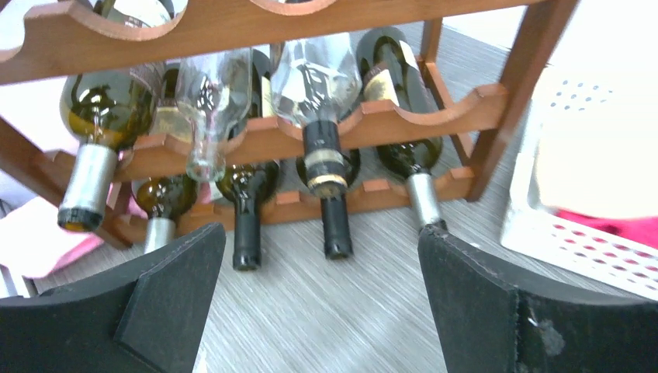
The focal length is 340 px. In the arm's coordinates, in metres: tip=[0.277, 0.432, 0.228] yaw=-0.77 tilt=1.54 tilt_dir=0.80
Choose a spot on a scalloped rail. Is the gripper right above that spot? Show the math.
Scalloped rail: at (67, 33)
Spot straight below the gripper: (345, 346)
Gap right in the image ≈ -0.140 m
Gap up in the image ≈ 0.113 m
Image right, in the arm's axes = (cos(yaw), sin(yaw)) = (cos(-0.77), sin(-0.77)) = (0.718, -0.696)
Image up, in the arm's axes = (-sin(yaw), cos(yaw)) = (0.696, 0.718)
Move = gap right * image right + gap up * image up = -0.140 * (0.718, -0.696) + 0.113 * (0.696, 0.718) = (-0.022, 0.179) m
Target = tip + move = (0.277, 0.432) + (-0.022, 0.179) = (0.255, 0.611) m
Distance to move = sqrt((-0.022)^2 + 0.179^2) = 0.180 m
Lined up (within 0.02 m)? 0.180 >= 0.02, so no
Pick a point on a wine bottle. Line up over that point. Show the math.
Wine bottle: at (247, 184)
Spot straight below the gripper: (345, 346)
Gap right in the image ≈ -0.097 m
Gap up in the image ≈ 0.154 m
Image right, in the arm's axes = (cos(yaw), sin(yaw)) = (cos(-0.77), sin(-0.77)) = (0.718, -0.696)
Image up, in the arm's axes = (-sin(yaw), cos(yaw)) = (0.696, 0.718)
Move = gap right * image right + gap up * image up = -0.097 * (0.718, -0.696) + 0.154 * (0.696, 0.718) = (0.038, 0.178) m
Target = tip + move = (0.277, 0.432) + (0.038, 0.178) = (0.315, 0.610) m
Distance to move = sqrt(0.038^2 + 0.178^2) = 0.182 m
Lined up to begin with (within 0.02 m)? 0.182 >= 0.02, so no
